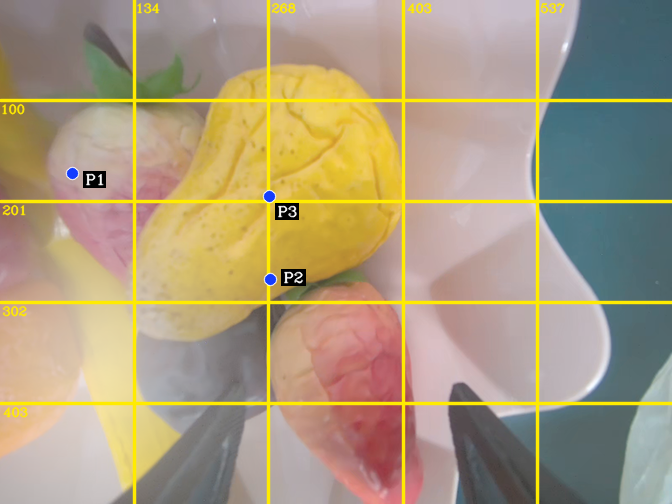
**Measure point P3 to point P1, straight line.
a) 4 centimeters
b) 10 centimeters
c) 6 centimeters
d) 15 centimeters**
c

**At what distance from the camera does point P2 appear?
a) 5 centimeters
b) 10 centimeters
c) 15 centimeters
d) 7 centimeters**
d

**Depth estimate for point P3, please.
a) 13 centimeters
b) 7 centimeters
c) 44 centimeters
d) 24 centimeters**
b

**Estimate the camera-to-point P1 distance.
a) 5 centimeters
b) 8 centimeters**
b

